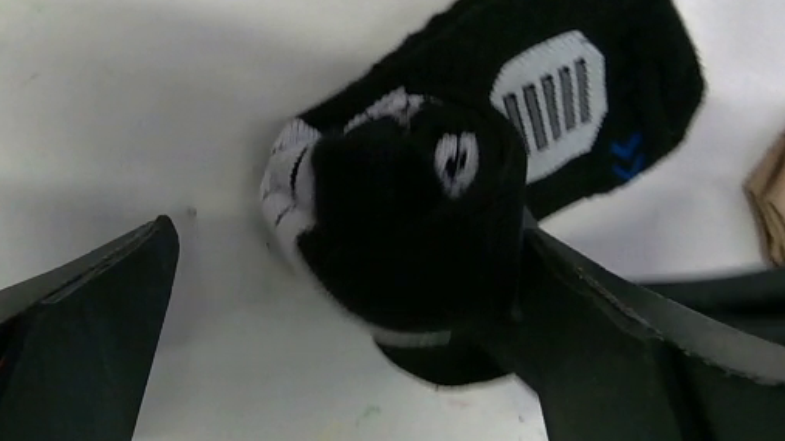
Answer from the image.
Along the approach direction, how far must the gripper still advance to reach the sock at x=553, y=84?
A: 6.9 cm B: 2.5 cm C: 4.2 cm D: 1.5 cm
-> A
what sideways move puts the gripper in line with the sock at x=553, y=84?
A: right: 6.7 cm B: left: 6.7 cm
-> A
